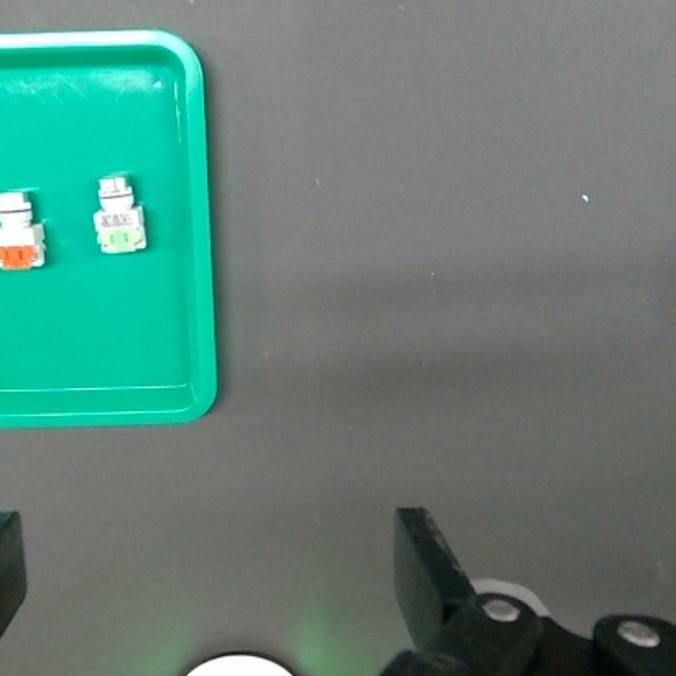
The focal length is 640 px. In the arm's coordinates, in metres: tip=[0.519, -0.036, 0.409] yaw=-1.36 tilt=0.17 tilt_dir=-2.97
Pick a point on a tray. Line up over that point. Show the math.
Tray: pixel (91, 338)
Going straight down, the gripper lands at: (242, 262)
Gap right in the picture ≈ -0.140 m
Gap up in the picture ≈ -0.067 m
Picture right, in the arm's axes = (cos(yaw), sin(yaw)) = (cos(-1.36), sin(-1.36)) = (0.209, -0.978)
Picture up, in the arm's axes = (-sin(yaw), cos(yaw)) = (0.978, 0.209)
Move = gap right * picture right + gap up * picture up = -0.140 * (0.209, -0.978) + (-0.067) * (0.978, 0.209) = (-0.095, 0.123) m
Target = tip + move = (0.519, -0.036) + (-0.095, 0.123) = (0.424, 0.087) m
Length of the move = sqrt((-0.095)^2 + 0.123^2) = 0.155 m
Lined up before moving (within 0.02 m)? 0.155 >= 0.02, so no
